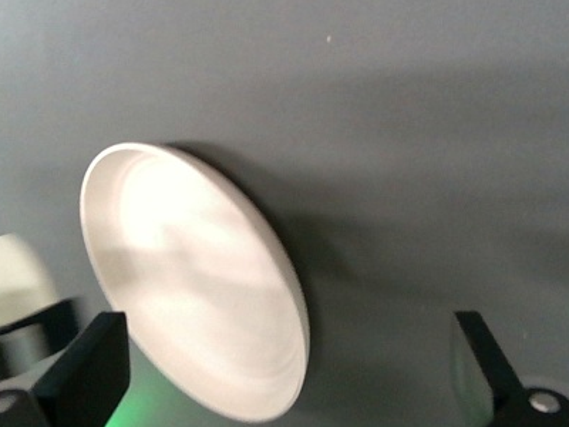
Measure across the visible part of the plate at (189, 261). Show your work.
True size ≈ 18.9 cm
Edge pixels: (114, 146), (284, 411)
Apparent size = √((284 − 114)² + (411 − 146)²) = 315 px
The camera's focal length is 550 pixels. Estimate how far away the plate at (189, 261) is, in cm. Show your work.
Depth = focal length × true size ÷ apparent size = 550 × 18.9 ÷ 315 = 33.0 cm
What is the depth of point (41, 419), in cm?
10.0
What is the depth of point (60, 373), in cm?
11.7
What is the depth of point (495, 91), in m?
0.213
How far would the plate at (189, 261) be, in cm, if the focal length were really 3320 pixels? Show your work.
Depth = focal length × true size ÷ apparent size = 3320 × 18.9 ÷ 315 = 199.2 cm
